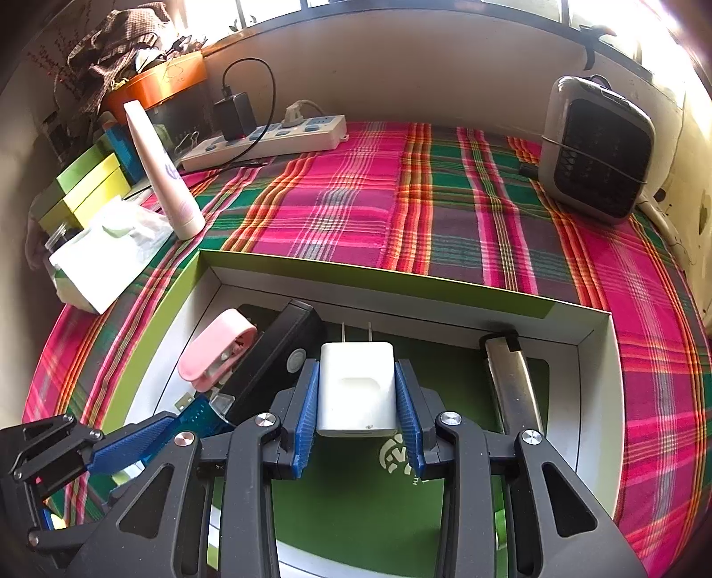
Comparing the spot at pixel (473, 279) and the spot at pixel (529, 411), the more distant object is the spot at pixel (473, 279).
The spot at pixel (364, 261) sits 17.9 cm from the camera.
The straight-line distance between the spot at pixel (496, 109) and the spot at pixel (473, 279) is 33.7 cm.
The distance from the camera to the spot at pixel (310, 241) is 19.7 cm.
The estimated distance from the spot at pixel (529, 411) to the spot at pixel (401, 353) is 7.1 cm.
